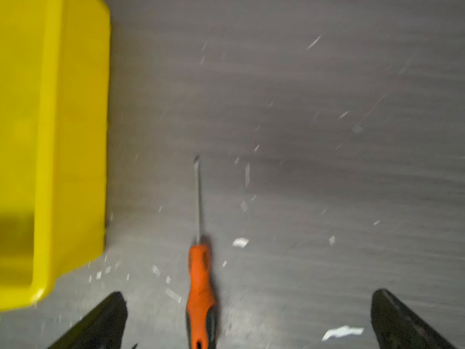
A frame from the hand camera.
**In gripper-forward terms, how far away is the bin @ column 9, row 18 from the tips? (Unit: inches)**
8 inches along the approach axis.

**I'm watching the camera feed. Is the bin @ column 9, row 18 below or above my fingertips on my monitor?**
The bin @ column 9, row 18 appears above the fingertips in the image.

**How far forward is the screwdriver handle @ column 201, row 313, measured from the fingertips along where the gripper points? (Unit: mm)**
65 millimetres ahead.

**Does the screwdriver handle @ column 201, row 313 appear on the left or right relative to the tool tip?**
I'm going with left.

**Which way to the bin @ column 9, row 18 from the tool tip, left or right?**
Left, that's it.

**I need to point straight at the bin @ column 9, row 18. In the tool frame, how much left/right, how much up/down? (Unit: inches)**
Move the gripper 9 inches to the left and 4 inches up.

